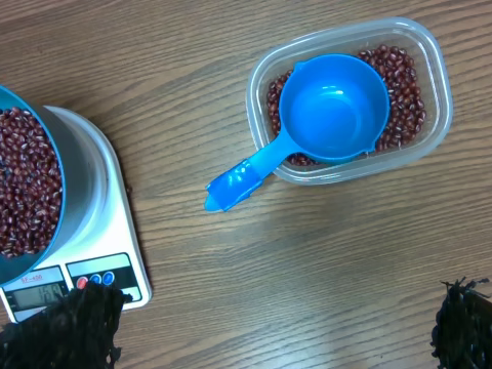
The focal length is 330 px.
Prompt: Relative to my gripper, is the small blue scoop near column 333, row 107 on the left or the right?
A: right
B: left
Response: A

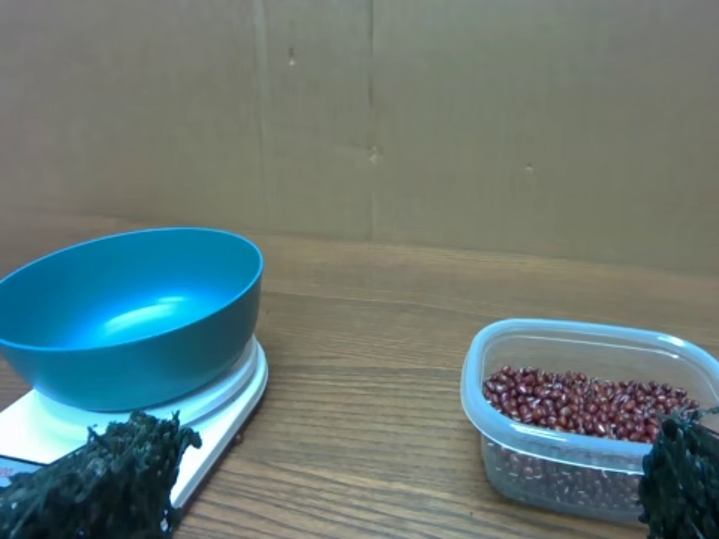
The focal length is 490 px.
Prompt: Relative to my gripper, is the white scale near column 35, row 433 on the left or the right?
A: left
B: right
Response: A

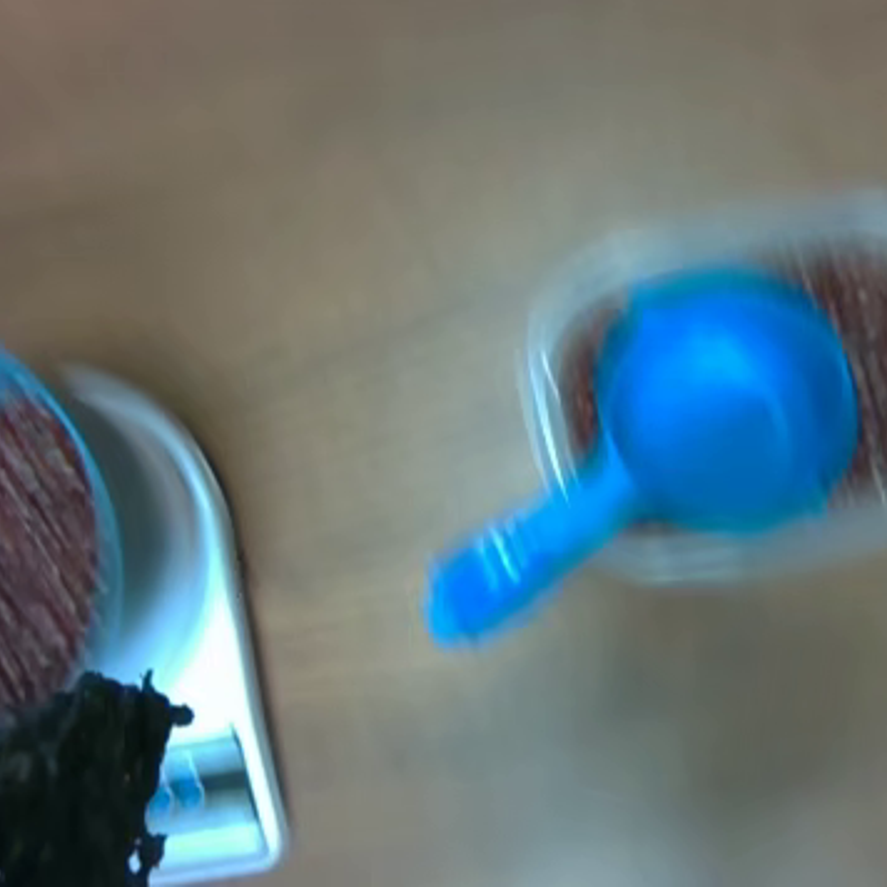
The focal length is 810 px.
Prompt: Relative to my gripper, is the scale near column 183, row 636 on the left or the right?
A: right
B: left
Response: B

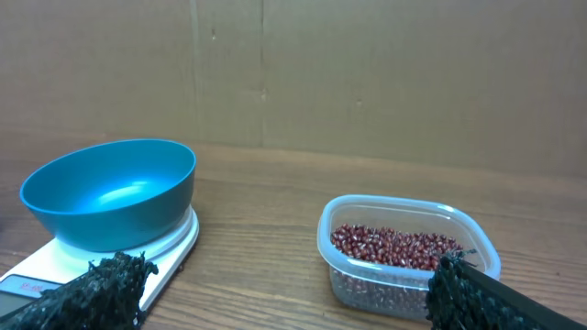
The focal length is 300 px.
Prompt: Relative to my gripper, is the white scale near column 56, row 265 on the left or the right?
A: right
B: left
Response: B

